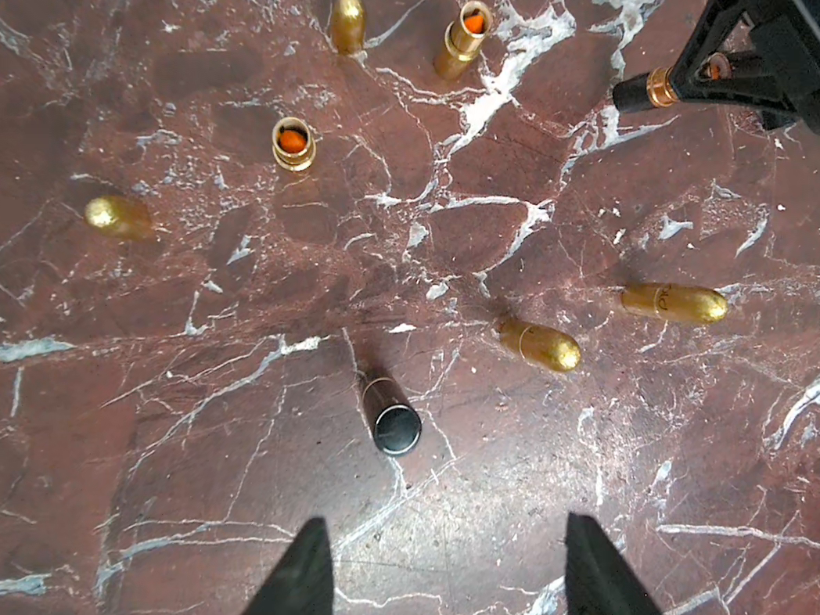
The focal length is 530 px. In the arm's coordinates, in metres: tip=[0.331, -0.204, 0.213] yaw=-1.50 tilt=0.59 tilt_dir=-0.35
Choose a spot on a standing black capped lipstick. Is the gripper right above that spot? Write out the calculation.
Standing black capped lipstick: at (389, 416)
Going straight down, the gripper lands at: (352, 364)
Offset right in the image ≈ 0.007 m
Offset up in the image ≈ -0.008 m
Image right, in the arm's axes = (cos(yaw), sin(yaw)) = (cos(-1.50), sin(-1.50)) = (0.071, -0.997)
Image up, in the arm's axes = (-sin(yaw), cos(yaw)) = (0.997, 0.071)
Move = offset right · image right + offset up · image up = 0.007 · (0.071, -0.997) + (-0.008) · (0.997, 0.071) = (-0.007, -0.008) m
Target = tip + move = (0.331, -0.204) + (-0.007, -0.008) = (0.324, -0.212) m
Distance to move = √((-0.007)² + (-0.008)²) = 0.011 m
Lined up (within 0.02 m)? 0.011 < 0.02, so yes
